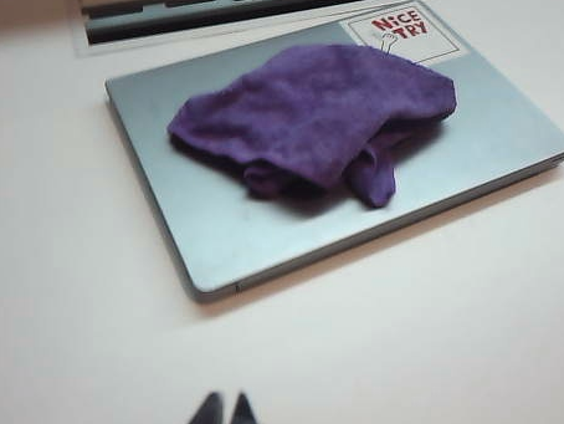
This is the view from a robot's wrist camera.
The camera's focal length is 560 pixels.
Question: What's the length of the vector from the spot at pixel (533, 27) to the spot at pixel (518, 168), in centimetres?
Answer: Looks like 23.3 centimetres.

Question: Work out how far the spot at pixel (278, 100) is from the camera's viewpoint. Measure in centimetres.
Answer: It's about 41.9 centimetres away.

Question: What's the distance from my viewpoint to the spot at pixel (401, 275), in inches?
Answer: The depth is 15.8 inches.

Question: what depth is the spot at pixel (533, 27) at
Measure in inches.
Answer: I'd estimate 23.3 inches.

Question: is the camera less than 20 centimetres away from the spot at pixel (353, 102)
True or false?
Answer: False.

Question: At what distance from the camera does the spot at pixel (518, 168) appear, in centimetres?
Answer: Depth: 44.2 centimetres.

